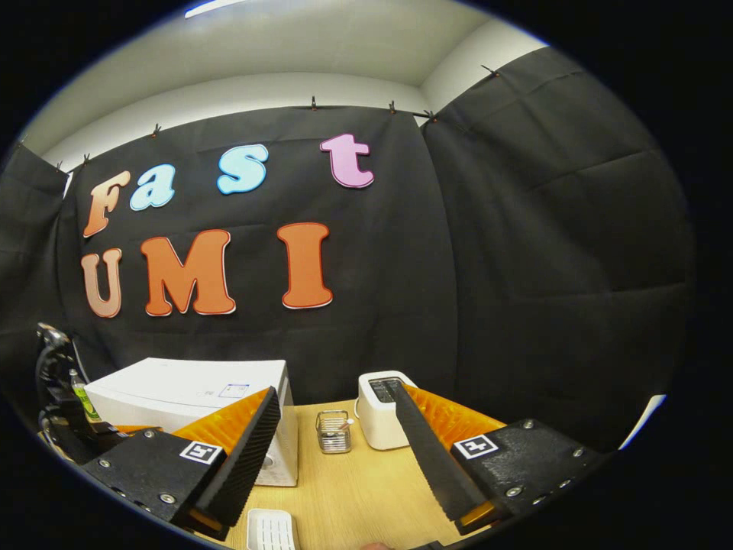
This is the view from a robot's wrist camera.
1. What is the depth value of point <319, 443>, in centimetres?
In this image, the depth of point <319, 443> is roughly 42 centimetres.
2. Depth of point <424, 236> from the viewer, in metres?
The camera is separated from point <424, 236> by 0.89 metres.
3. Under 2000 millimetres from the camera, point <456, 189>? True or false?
True.
